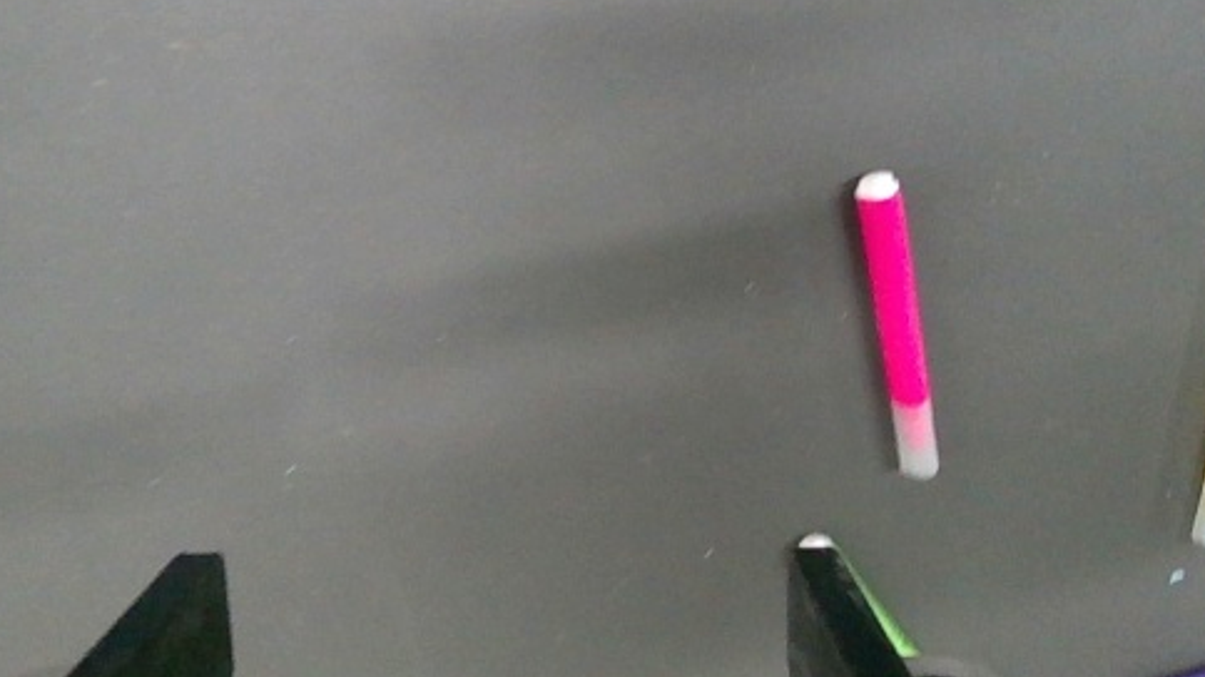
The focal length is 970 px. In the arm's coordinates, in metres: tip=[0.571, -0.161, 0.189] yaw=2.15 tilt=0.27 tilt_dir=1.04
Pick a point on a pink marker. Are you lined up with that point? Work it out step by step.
Pink marker: pixel (882, 220)
Spot straight below the gripper: (477, 249)
Offset right in the image: about 0.148 m
Offset up in the image: about 0.007 m
Image right, in the arm's axes = (cos(yaw), sin(yaw)) = (cos(2.15), sin(2.15)) = (-0.547, 0.837)
Image up, in the arm's axes = (-sin(yaw), cos(yaw)) = (-0.837, -0.547)
Move = offset right * image right + offset up * image up = 0.148 * (-0.547, 0.837) + 0.007 * (-0.837, -0.547) = (-0.087, 0.120) m
Goal = tip + move = (0.571, -0.161) + (-0.087, 0.120) = (0.484, -0.041) m
Length of the move = sqrt((-0.087)^2 + 0.120^2) = 0.148 m
Lined up (within 0.02 m)? 0.148 >= 0.02, so no
